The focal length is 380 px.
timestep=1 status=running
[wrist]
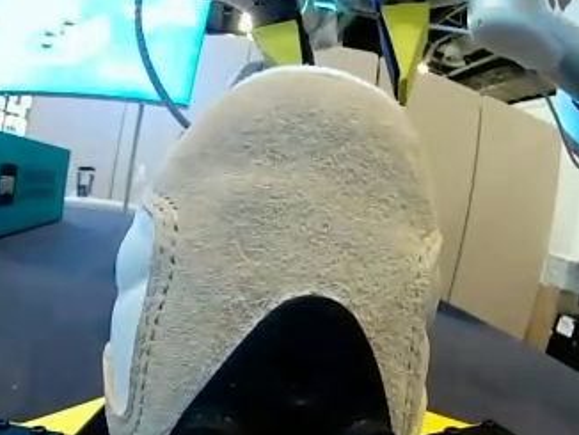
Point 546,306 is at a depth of 2.3 m.
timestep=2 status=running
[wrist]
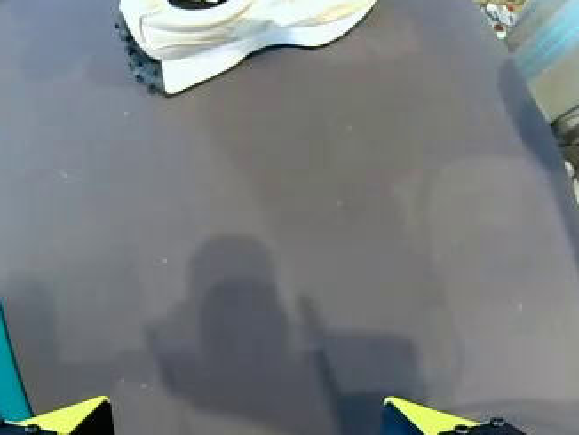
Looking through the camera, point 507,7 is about 1.0 m away.
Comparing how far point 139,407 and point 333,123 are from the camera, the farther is point 333,123.
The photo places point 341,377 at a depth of 0.3 m.
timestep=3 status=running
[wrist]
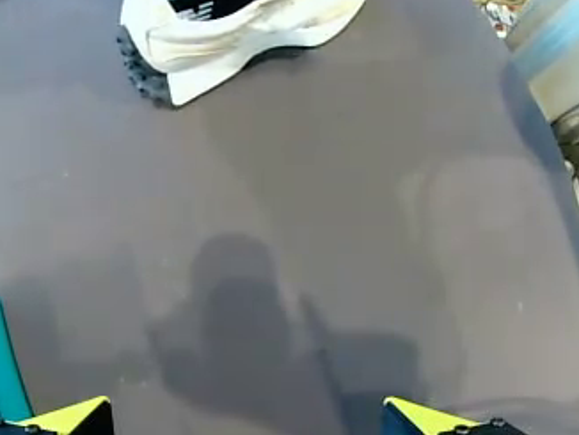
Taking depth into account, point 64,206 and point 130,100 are 0.1 m apart.
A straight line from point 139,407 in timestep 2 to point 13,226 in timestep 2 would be 0.2 m long.
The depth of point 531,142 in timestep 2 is 0.4 m.
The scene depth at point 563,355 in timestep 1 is 1.8 m.
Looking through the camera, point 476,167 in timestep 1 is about 2.3 m away.
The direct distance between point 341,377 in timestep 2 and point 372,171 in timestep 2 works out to 0.2 m.
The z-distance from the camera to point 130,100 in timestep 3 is 0.3 m.
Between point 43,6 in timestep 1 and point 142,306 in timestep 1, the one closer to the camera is point 142,306 in timestep 1.
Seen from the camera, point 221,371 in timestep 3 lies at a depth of 0.3 m.
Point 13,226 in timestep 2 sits 0.3 m from the camera.
